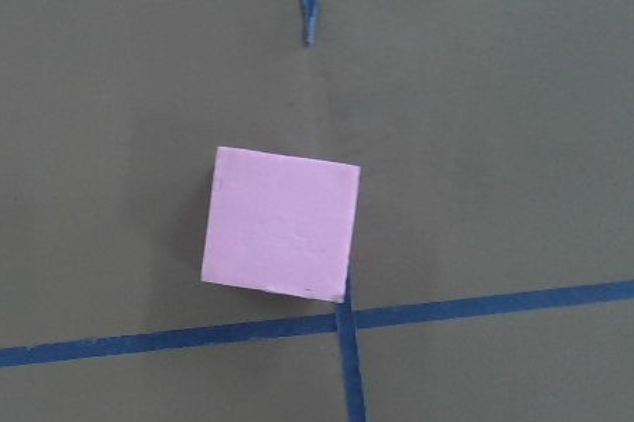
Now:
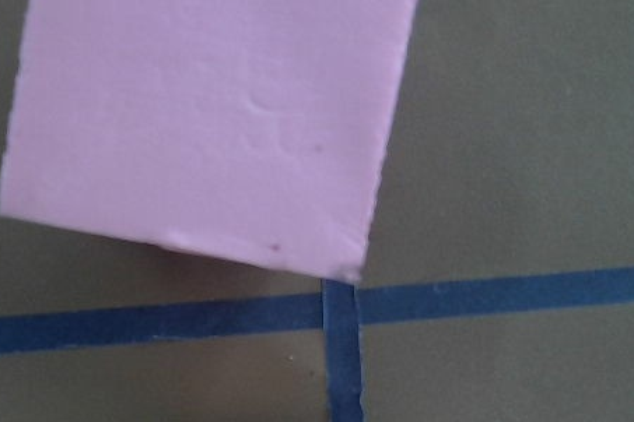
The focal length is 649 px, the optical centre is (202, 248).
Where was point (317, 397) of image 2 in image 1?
[335, 367]
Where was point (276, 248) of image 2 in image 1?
[309, 289]
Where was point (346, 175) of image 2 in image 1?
[334, 260]
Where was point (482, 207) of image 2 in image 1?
[414, 267]
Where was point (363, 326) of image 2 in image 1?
[357, 330]
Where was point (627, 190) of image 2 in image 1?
[490, 255]
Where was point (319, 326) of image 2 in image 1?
[335, 330]
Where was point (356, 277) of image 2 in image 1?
[340, 300]
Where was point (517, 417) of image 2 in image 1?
[442, 375]
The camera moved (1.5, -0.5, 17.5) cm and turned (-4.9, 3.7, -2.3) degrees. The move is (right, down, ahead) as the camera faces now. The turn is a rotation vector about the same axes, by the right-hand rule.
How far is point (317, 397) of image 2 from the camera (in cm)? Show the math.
Same point in image 1: (335, 367)
Lens distortion: small
Without the rotation = (335, 367) rotated by (4.9, -3.7, 2.3) degrees = (287, 314)
Disparity in y = 314 - 397 = -83 px
Pixels from centre = 314 - 248 = 66 px
Depth = (focal length · move down - pixels from centre · move ahead) / disparity = (649 · (-0.5) - 66 · 17.5) / (-83) = (-324.5 - 1155) / (-83) = -1479.5 / (-83) = 17.8 cm
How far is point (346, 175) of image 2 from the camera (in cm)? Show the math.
Same point in image 1: (334, 260)
Lens distortion: small
Without the rotation = (334, 260) rotated by (4.9, -3.7, 2.3) degrees = (292, 209)
Disparity in x = 292 - 346 = -54 px
Pixels from centre = 292 - 202 = 90 px
Depth = (focal length · move right - pixels from centre · move ahead) / disparity = (649 · 1.5 - 90 · 17.5) / (-54) = (973.5 - 1575) / (-54) = -601.5 / (-54) = 11.1 cm
